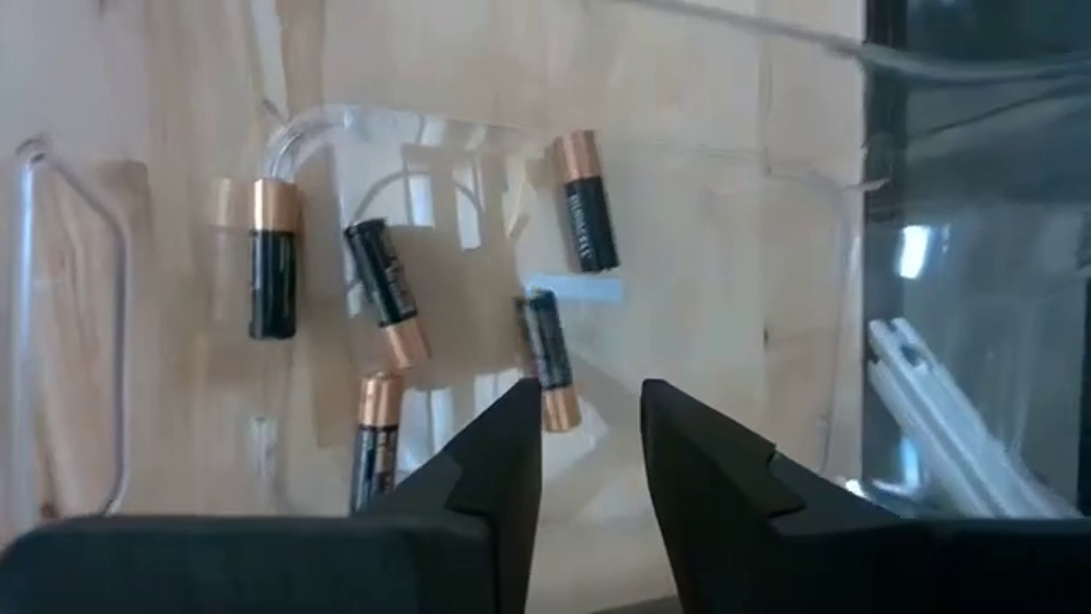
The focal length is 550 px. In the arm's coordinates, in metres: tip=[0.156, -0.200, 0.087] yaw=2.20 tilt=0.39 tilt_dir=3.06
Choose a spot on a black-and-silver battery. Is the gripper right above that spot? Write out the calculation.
Black-and-silver battery: pixel (577, 162)
Where the gripper would land: (506, 347)
Gap right in the picture ≈ 0.026 m
Gap up in the picture ≈ 0.070 m
Picture right, in the arm's axes = (cos(yaw), sin(yaw)) = (cos(2.20), sin(2.20)) = (-0.589, 0.808)
Picture up, in the arm's axes = (-sin(yaw), cos(yaw)) = (-0.808, -0.589)
Move = gap right × picture right + gap up × picture up = 0.026 × (-0.589, 0.808) + 0.070 × (-0.808, -0.589) = (-0.072, -0.020) m
New position = tip + move = (0.156, -0.200) + (-0.072, -0.020) = (0.084, -0.220) m
Length of the move = √((-0.072)² + (-0.020)²) = 0.075 m
Lined up (within 0.02 m)? 0.075 ≥ 0.02, so no
